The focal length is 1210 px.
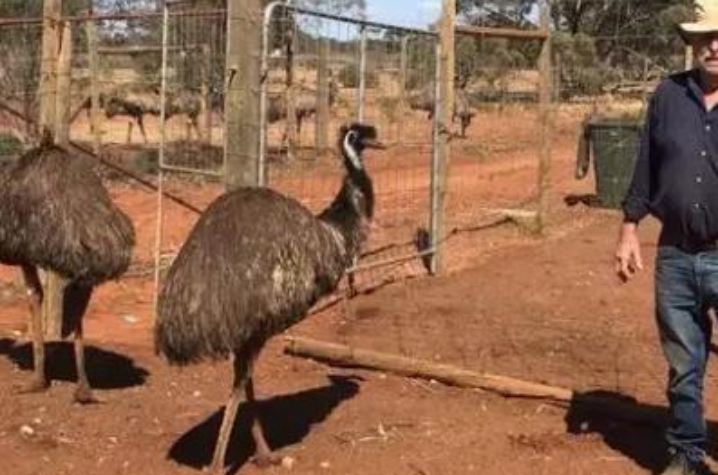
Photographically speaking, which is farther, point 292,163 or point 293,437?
point 292,163

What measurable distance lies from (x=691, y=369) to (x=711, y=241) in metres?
0.55

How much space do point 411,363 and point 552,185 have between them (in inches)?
433

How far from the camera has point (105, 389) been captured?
22.3ft

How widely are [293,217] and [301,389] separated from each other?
1.79m

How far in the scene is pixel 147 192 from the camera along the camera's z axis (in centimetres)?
1559

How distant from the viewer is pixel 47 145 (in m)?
6.88

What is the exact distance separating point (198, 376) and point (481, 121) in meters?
22.6

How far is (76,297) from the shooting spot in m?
6.74

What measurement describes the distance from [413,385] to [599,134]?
332 inches

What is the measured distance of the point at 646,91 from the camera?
830 inches

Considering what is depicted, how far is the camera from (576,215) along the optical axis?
46.3ft

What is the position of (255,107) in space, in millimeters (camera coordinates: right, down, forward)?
(-559, -706, 6571)

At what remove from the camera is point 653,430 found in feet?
19.1

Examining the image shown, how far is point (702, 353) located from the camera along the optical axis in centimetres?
486

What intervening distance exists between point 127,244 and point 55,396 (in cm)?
92

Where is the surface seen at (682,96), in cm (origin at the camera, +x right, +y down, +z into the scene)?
(126, -55, 475)

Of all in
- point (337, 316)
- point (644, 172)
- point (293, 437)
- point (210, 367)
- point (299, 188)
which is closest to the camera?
point (644, 172)

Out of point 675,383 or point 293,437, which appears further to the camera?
point 293,437

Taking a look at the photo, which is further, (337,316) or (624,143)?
(624,143)

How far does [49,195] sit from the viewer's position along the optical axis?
21.7 feet

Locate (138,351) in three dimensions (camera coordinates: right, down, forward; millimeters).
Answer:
(-1405, 726, 7713)

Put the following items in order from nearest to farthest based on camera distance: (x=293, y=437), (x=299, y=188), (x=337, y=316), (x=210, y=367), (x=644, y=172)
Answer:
(x=644, y=172), (x=293, y=437), (x=210, y=367), (x=337, y=316), (x=299, y=188)
